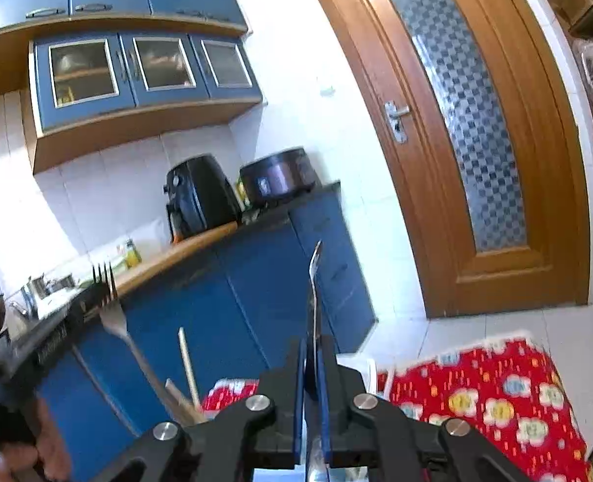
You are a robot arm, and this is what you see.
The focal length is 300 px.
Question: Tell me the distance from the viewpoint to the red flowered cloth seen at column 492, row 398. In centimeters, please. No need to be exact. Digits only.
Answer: 27

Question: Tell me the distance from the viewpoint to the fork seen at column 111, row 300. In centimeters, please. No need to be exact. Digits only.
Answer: 22

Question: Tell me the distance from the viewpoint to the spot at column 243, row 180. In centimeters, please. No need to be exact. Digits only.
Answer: 132

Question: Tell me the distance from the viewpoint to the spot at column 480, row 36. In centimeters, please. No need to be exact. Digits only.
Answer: 81

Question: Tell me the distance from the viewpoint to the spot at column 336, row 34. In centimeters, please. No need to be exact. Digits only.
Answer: 110

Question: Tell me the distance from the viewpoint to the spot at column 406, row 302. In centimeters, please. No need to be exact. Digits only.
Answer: 145

